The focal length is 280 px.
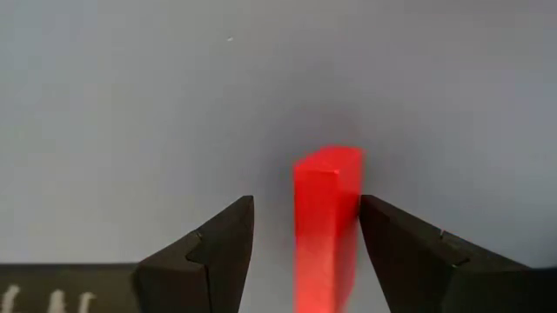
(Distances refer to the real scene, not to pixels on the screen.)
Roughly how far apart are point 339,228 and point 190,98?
7.1 centimetres

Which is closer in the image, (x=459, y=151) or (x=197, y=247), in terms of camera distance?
(x=197, y=247)

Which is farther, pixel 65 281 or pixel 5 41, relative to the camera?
pixel 5 41

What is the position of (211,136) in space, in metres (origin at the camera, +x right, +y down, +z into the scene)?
(-0.026, -0.008, 0.108)

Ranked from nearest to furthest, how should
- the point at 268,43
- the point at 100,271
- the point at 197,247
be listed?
1. the point at 100,271
2. the point at 197,247
3. the point at 268,43

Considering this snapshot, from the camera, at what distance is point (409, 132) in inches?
4.15

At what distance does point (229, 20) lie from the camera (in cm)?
9.7

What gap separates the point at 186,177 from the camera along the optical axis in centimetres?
11.3

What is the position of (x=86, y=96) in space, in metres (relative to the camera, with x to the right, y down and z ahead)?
(-0.074, -0.023, 0.105)

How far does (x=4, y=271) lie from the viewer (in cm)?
3.4

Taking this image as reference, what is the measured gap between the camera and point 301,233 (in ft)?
0.310

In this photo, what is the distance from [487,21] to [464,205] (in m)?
0.069

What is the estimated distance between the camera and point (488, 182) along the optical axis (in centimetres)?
11.0

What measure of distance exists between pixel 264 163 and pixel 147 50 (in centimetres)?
5.9

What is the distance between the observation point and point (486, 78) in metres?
0.099

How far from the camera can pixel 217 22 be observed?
0.097 metres

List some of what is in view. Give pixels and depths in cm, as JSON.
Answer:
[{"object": "red block", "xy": [326, 228], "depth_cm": 9.1}]

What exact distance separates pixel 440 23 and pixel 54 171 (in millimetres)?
158
